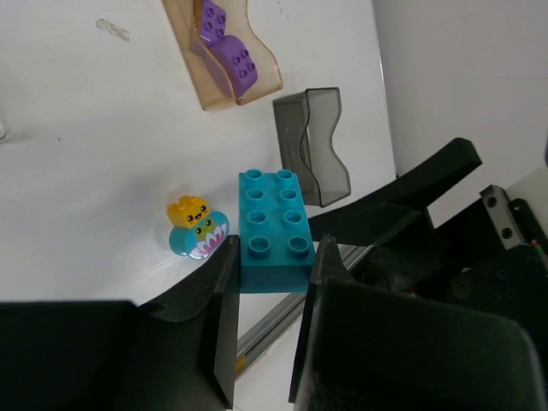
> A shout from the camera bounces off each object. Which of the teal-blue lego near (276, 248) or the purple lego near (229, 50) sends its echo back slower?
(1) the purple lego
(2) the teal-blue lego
1
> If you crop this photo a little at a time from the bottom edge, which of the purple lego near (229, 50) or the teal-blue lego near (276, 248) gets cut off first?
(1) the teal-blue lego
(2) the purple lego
1
